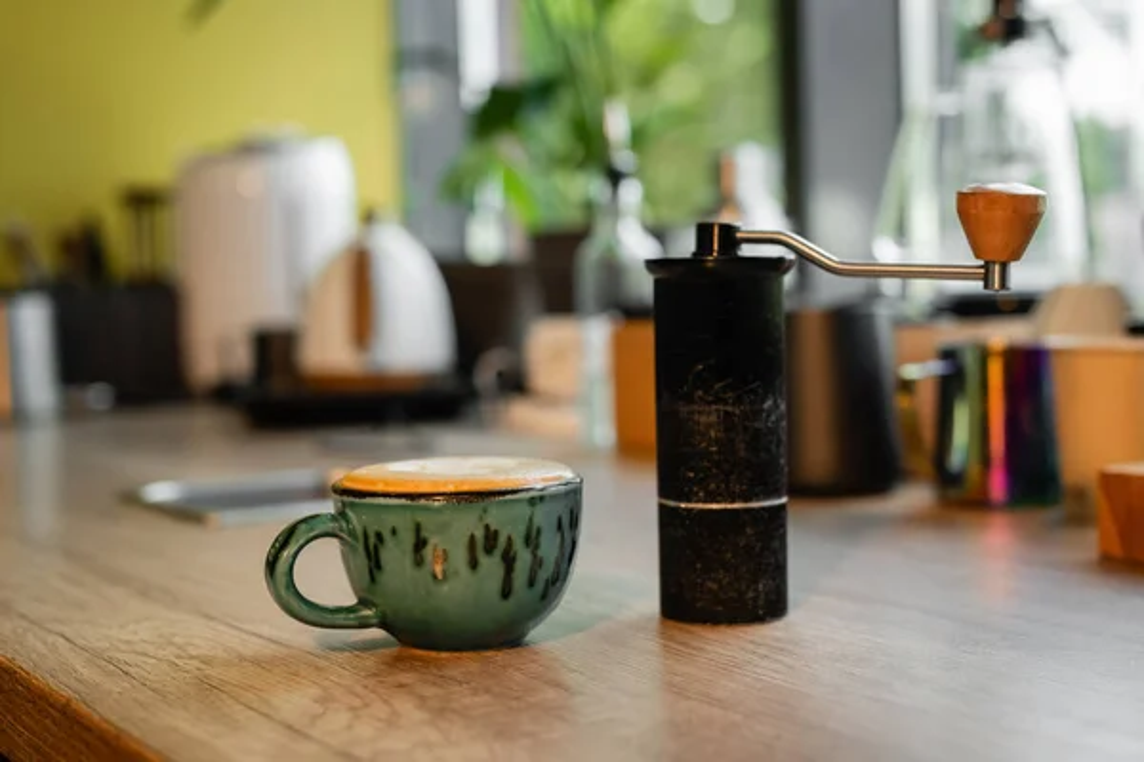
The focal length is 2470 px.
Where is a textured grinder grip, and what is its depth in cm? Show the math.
Position in the image: (1000, 220)
Endpoints: (965, 231), (1043, 202)
Span in pixels = √((1043 - 965)² + (231 - 202)²) = 83 px
Real span ≈ 3.2 cm
Depth = focal length · real span / span in pixels = 2470 · 3.2 / 83 = 95.2 cm
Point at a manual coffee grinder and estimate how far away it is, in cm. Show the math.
Position in the image: (754, 399)
Endpoints: (662, 612), (975, 185)
Span in pixels = √((975 - 662)² + (612 - 185)²) = 529 px
Real span ≈ 21.9 cm
Depth = focal length · real span / span in pixels = 2470 · 21.9 / 529 = 102.3 cm
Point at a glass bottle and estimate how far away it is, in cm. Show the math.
Position in the image: (609, 290)
Endpoints: (593, 446), (624, 164)
Span in pixels = √((624 - 593)² + (446 - 164)²) = 284 px
Real span ≈ 23.3 cm
Depth = focal length · real span / span in pixels = 2470 · 23.3 / 284 = 202.6 cm
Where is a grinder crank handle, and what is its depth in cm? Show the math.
Position in the image: (975, 210)
Endpoints: (696, 252), (1036, 229)
Span in pixels = √((1036 - 696)² + (252 - 229)²) = 341 px
Real span ≈ 13.2 cm
Depth = focal length · real span / span in pixels = 2470 · 13.2 / 341 = 95.6 cm
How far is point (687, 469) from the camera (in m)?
1.02
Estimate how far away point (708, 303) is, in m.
1.02
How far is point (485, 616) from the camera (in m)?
0.98
